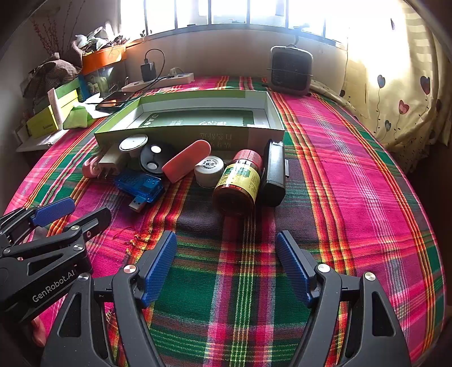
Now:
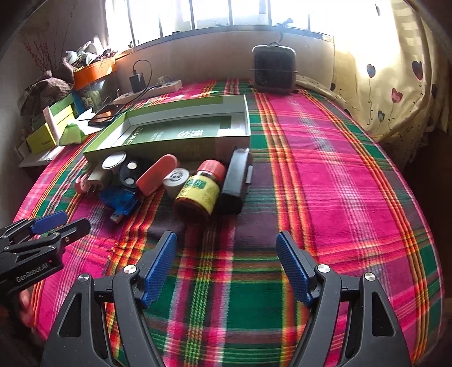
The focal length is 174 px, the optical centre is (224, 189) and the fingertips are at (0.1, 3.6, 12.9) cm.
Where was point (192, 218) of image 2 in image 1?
[235, 208]
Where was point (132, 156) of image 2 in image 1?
[153, 140]
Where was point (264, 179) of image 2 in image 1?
[294, 174]
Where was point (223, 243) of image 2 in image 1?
[264, 235]
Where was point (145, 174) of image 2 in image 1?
[174, 159]
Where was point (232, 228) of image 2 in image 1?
[271, 220]
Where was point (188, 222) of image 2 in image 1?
[227, 213]
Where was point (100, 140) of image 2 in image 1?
[112, 123]
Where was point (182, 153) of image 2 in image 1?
[210, 141]
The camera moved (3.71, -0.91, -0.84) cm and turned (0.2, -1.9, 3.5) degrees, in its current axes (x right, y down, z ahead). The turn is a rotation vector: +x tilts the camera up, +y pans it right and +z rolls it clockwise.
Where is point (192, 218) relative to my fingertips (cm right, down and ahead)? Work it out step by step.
Match in image 1: (235, 208)
Lens distortion: small
With the camera's turn undone = (235, 208) rotated by (-0.2, 1.9, -3.5) degrees = (242, 208)
Disparity in x = 242 - 192 = 50 px
Pixels from centre = 242 - 224 = 18 px
Depth = (focal length · move right - pixels from centre · move ahead) / disparity = (174 · 3.71 - 18 · (-0.84)) / 50 = (645.54 - (-15.12)) / 50 = 660.66 / 50 = 13.2 cm
Right of the camera = (x - centre x) · depth / focal length = (192 - 224) · 13.2 / 174 = -2.4 cm
Down from the camera = (y - centre y) · depth / focal length = (218 - 189) · 13.2 / 174 = 2.2 cm
Offset = (right, down, depth) - fingertips = (-2.4, 2.2, 13.2) - (0.1, 3.6, 12.9) = (-2.5, -1.4, 0.3) cm
Is that point where the fingertips would close? maybe
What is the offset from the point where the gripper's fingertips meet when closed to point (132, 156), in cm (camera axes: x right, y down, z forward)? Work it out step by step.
Match in image 1: (153, 140)
Lens distortion: too large to triangulate
Depth by eye ≈ 19.4 cm
Right of the camera ≈ -11.6 cm
Down from the camera ≈ -4.1 cm
Offset = (right, down, depth) - fingertips = (-11.6, -4.1, 19.4) - (0.1, 3.6, 12.9) = (-11.7, -7.7, 6.5) cm
Is that point where the fingertips would close? no
